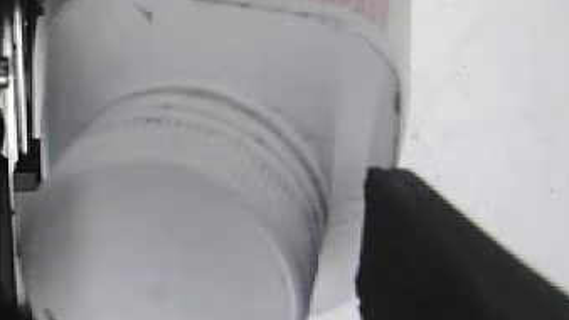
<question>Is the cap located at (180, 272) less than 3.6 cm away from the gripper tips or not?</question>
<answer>Yes.</answer>
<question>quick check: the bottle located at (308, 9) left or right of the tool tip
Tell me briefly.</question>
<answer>right</answer>
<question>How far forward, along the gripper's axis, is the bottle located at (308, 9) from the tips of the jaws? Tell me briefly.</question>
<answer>The bottle located at (308, 9): 1.0 cm.</answer>
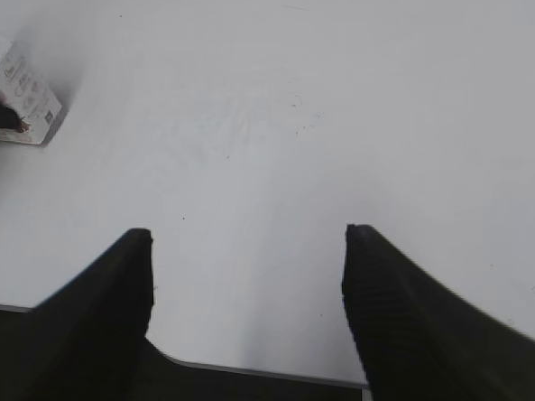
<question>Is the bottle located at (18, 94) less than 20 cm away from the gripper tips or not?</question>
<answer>No.</answer>
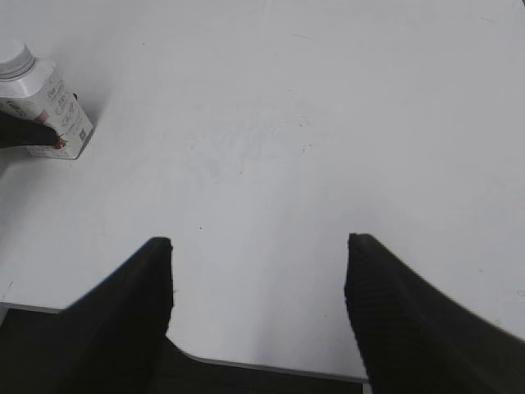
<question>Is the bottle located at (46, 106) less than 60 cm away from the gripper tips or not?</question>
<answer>Yes.</answer>
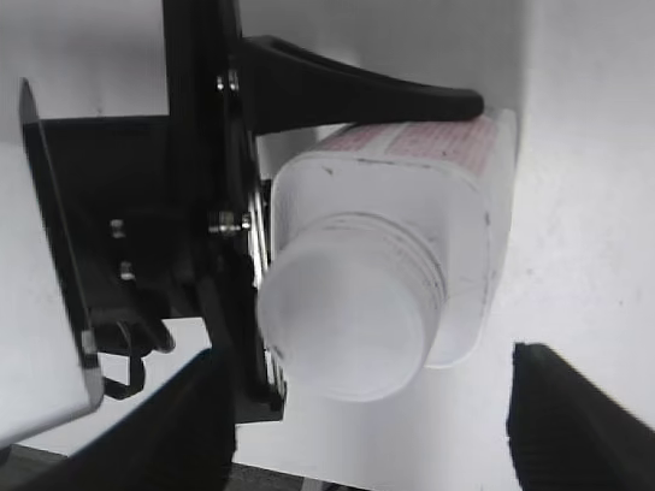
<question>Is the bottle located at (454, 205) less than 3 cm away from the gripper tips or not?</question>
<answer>No.</answer>
